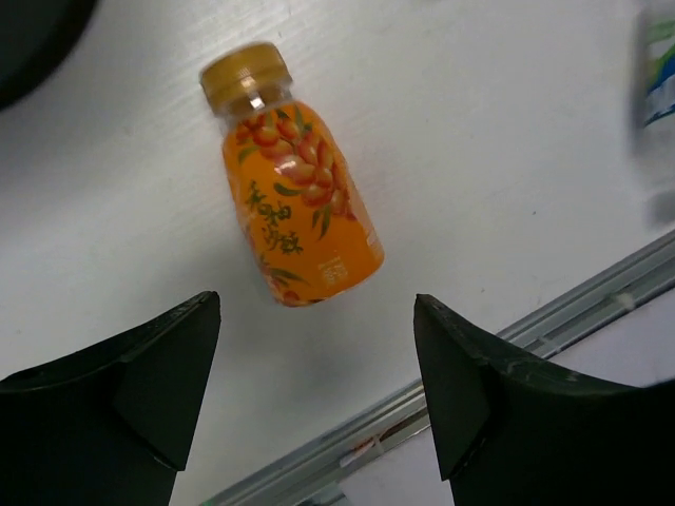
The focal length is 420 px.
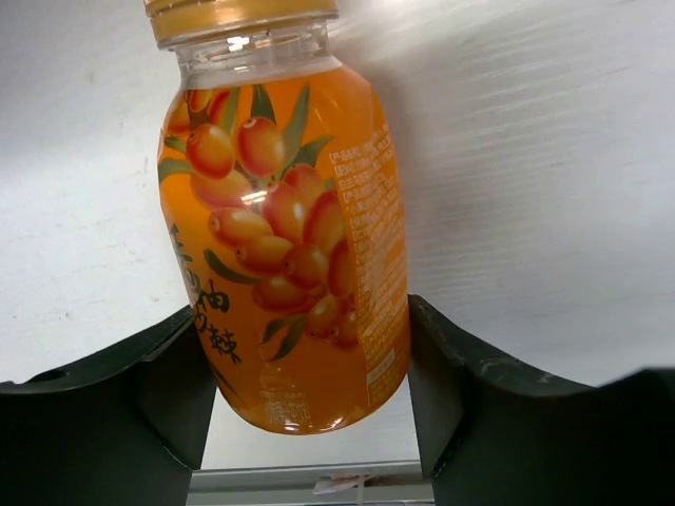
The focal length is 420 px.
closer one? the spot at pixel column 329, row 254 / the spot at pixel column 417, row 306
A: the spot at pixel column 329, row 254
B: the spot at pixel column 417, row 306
A
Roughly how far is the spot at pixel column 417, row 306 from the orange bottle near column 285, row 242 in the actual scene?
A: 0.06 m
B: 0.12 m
A
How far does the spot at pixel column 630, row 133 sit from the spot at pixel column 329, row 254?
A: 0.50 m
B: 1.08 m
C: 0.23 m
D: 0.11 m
D
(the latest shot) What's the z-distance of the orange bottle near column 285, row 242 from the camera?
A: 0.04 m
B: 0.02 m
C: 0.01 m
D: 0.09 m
D
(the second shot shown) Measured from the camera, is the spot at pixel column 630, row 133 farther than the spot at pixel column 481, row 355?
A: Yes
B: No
A
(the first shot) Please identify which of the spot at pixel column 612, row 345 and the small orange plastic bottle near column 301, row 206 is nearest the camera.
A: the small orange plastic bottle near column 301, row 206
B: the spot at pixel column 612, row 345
A
